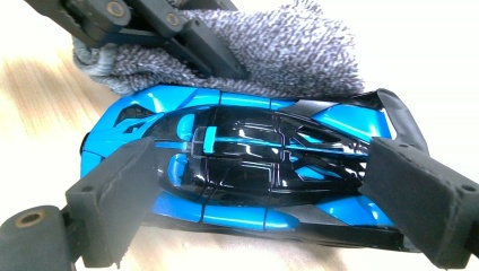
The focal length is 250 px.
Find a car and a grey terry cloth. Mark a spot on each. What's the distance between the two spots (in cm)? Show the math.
Car: pixel (263, 156), depth ~ 9.7 cm
Grey terry cloth: pixel (292, 45), depth ~ 10.6 cm
Gap across the image ~ 4.9 cm
Depth gap = 10.6 - 9.7 = 0.9 cm
Total distance = sqrt(gap across the image**2 + depth gap**2) = sqrt(4.9**2 + 0.9**2) = 5.0 cm
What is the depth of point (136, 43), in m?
0.10
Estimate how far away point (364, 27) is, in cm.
17.8
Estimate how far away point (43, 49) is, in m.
0.16
